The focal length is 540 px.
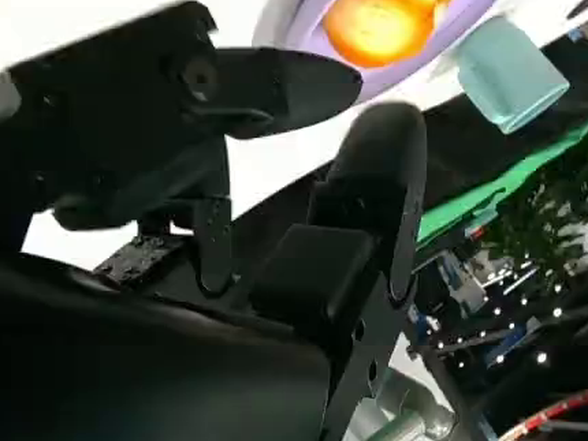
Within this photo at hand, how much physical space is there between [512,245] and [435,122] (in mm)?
3637

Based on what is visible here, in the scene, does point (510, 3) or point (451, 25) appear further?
point (510, 3)

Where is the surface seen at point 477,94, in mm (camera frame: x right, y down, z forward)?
(181, -124, 514)

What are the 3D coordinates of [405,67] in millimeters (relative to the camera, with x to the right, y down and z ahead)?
(90, -124, 426)

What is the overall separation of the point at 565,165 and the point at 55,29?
4.278m

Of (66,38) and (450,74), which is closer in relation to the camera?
(66,38)

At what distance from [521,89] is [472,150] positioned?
21.28 inches

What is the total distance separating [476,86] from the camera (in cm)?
51.3

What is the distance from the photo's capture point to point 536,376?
16.395 ft

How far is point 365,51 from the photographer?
0.307m

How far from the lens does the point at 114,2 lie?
22.4 centimetres

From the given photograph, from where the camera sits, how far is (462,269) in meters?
4.567

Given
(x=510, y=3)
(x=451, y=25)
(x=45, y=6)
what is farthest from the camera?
(x=510, y=3)

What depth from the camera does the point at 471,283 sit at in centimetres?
457.0

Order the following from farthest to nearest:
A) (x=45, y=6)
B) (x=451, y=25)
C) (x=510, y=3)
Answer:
(x=510, y=3) > (x=451, y=25) > (x=45, y=6)

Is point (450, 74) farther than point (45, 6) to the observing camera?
Yes

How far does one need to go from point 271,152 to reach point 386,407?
3.980ft

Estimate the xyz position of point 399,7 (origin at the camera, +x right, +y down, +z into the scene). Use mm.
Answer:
(56, -114, 280)

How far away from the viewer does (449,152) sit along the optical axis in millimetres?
1017

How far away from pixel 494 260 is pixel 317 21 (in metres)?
4.501

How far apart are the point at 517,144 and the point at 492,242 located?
3571 millimetres

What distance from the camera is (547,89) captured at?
492 mm

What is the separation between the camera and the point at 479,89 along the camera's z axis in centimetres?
51.1
